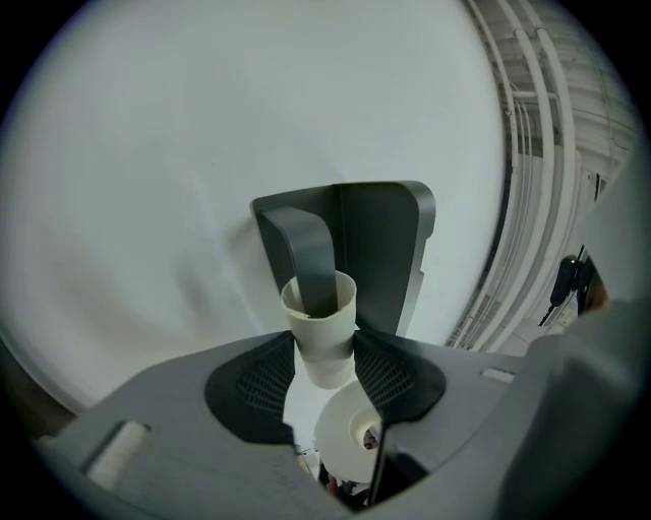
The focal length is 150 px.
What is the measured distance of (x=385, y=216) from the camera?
10.9 centimetres

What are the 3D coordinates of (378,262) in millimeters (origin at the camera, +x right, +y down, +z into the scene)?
(46, 3, 129)

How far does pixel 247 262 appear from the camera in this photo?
0.480ft

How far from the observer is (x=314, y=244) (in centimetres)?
7.6

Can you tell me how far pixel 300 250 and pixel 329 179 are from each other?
11.0cm

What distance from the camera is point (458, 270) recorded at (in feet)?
1.679

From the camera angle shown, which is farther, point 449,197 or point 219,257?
point 449,197

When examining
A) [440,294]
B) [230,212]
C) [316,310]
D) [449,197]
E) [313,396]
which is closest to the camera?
[316,310]

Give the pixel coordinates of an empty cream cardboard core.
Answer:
[319,316]

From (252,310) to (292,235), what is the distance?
0.142 meters

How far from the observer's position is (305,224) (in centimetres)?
7.6

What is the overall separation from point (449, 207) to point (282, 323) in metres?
0.425

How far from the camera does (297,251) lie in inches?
3.11

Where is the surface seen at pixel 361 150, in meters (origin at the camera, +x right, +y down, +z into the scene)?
(0.042, -0.129, 0.157)

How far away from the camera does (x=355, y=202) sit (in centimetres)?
13.6

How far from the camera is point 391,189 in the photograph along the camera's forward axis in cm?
9.6

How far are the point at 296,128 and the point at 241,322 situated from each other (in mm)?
224

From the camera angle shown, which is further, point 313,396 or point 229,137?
point 313,396
